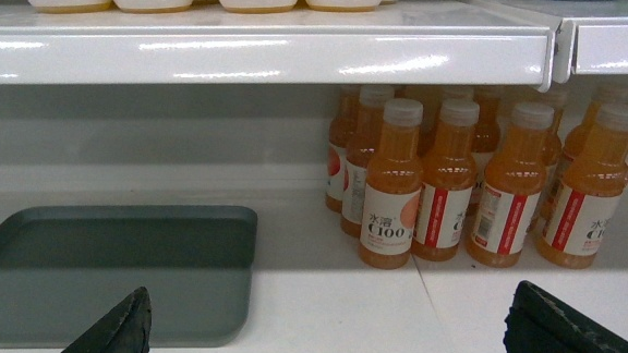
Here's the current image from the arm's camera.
what sideways move puts the gripper in line with the orange juice bottles at column 443, row 186? Answer in a sentence.
I'd say 162 mm to the right.
what's the forward distance to the orange juice bottles at column 443, row 186 from the fingertips along the approach axis
Tell me briefly.
About 364 mm, forward only.
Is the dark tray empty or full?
Empty
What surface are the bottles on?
A white shelf
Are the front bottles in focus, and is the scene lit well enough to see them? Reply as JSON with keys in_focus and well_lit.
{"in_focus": true, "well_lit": true}
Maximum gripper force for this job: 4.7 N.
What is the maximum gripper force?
The maximum gripper force is 4.7 N.
